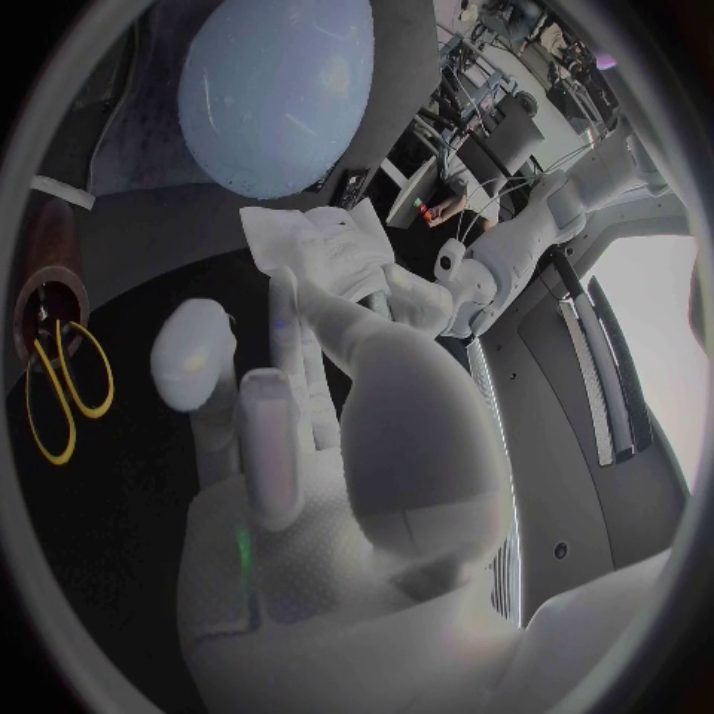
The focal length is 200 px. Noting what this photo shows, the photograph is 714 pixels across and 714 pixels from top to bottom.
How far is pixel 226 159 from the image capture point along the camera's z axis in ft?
0.340

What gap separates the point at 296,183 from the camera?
148mm

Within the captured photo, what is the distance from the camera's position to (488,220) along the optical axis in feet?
4.340

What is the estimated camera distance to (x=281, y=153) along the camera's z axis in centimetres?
11.3

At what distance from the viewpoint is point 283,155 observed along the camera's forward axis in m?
0.114

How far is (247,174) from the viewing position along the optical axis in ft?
0.393
